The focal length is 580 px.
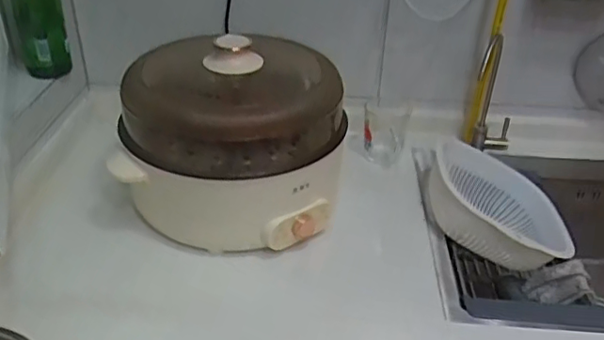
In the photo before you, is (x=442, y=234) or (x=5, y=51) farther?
(x=5, y=51)

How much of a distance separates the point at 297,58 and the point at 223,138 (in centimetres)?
25.3

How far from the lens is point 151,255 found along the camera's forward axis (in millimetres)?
875

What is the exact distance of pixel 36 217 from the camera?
2.953 ft

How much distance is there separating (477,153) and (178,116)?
1.903 feet

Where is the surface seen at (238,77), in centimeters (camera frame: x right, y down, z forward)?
(-10.2, -14.8, 92.3)

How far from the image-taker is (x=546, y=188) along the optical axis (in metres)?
1.107

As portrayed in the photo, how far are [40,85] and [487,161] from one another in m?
0.885

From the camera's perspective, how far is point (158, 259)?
867 mm

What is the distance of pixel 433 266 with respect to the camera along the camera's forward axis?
0.854 meters

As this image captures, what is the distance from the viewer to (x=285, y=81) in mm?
1045

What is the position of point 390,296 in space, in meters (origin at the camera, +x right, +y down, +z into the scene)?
(0.127, 0.181, 0.826)

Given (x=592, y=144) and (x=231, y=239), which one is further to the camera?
(x=592, y=144)

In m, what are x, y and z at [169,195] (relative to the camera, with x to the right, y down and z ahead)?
(-0.192, 0.038, 0.837)

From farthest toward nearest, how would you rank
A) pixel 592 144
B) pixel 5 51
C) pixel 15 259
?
pixel 592 144
pixel 5 51
pixel 15 259

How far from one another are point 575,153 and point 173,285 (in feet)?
2.851

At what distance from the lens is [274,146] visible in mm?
864

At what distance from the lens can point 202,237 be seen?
2.868 ft

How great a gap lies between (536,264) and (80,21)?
1026 mm

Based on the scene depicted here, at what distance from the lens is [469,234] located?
0.896 m

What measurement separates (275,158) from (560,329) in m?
0.457

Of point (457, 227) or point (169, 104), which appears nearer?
point (169, 104)

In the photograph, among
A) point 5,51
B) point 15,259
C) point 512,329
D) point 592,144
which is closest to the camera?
point 512,329
